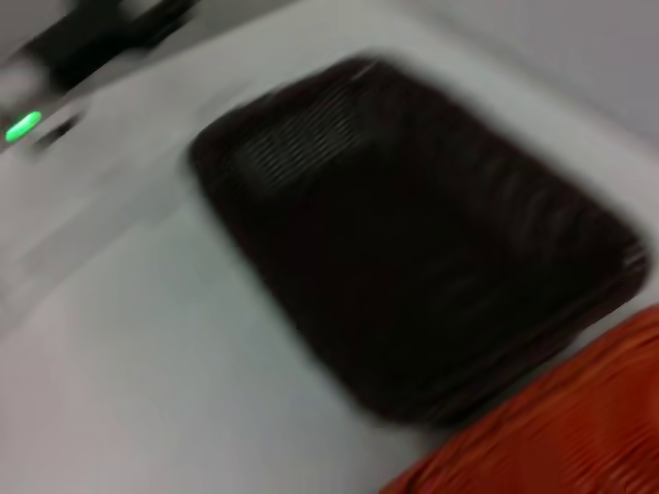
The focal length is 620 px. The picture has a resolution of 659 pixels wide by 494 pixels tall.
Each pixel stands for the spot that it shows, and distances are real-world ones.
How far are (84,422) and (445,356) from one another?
25.2 centimetres

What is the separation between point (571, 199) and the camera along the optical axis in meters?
0.42

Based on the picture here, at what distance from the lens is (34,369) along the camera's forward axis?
1.538 ft

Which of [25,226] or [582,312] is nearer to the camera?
[582,312]

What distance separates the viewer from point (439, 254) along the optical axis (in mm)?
475

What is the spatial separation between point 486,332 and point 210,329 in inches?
7.94

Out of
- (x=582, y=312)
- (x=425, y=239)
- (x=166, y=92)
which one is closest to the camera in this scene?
(x=582, y=312)

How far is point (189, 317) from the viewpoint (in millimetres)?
479

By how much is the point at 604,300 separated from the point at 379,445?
0.16 meters

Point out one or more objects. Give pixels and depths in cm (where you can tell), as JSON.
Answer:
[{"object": "orange basket", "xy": [556, 432]}, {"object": "green light", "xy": [22, 128]}, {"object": "brown basket", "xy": [413, 258], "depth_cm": 47.7}]

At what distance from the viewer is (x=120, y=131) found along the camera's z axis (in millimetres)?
647

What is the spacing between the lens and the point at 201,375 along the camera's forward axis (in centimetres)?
44.5

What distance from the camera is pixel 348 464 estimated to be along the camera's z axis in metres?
0.39

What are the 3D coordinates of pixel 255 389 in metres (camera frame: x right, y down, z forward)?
(-0.056, 0.098, 0.432)

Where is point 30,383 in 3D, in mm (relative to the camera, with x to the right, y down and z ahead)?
(-224, 99, 462)

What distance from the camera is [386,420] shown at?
1.016 feet

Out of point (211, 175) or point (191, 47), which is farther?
point (191, 47)

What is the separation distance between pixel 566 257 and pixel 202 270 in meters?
0.28
